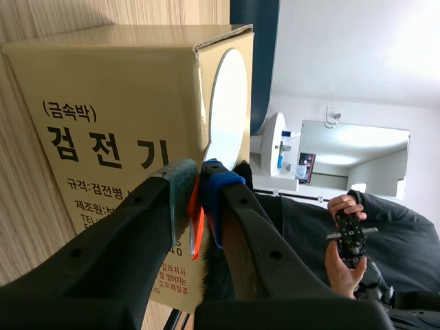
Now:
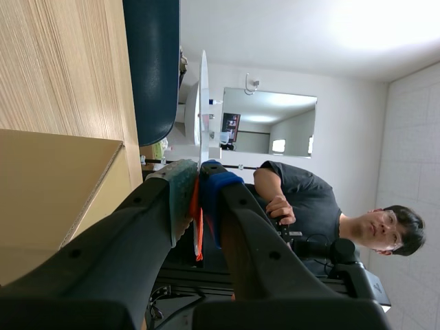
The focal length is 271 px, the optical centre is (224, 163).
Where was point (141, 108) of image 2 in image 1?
hidden
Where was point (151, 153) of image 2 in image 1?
hidden
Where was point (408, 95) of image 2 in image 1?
out of view
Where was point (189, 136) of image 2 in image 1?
[265, 167]
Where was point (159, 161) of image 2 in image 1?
hidden
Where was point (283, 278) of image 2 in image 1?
on the gripper
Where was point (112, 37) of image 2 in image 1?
[219, 13]
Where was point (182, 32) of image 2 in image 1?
hidden
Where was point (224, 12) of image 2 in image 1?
[308, 43]
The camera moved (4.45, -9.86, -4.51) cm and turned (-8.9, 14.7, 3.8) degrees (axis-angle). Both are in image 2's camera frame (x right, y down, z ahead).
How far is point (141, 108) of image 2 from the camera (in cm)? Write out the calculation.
Match in image 1: hidden, so can't triangulate
Depth by eye ≈ 55.7 cm
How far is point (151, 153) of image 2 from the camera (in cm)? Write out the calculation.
Match in image 1: hidden, so can't triangulate
Depth by eye ≈ 203.7 cm
